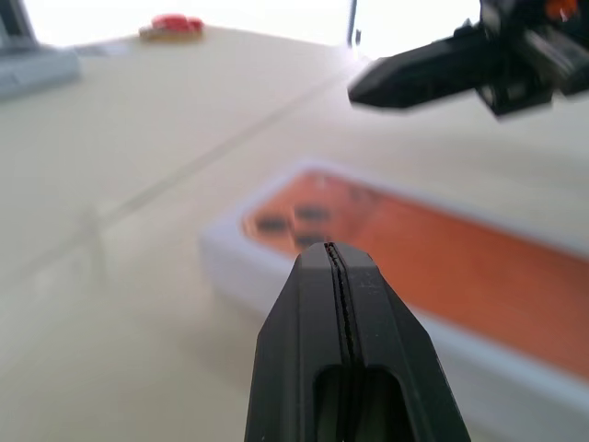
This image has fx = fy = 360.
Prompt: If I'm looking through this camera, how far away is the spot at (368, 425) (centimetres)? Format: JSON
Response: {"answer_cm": 6.1}

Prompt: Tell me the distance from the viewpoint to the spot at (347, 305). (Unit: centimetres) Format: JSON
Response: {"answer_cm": 6.8}

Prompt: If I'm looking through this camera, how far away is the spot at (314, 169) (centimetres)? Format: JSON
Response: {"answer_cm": 21.0}

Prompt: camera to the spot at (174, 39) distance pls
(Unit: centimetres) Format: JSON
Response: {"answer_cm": 63.2}

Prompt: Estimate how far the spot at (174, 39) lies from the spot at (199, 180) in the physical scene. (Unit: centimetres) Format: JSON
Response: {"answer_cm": 49.3}

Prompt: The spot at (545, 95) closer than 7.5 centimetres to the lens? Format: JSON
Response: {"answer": false}

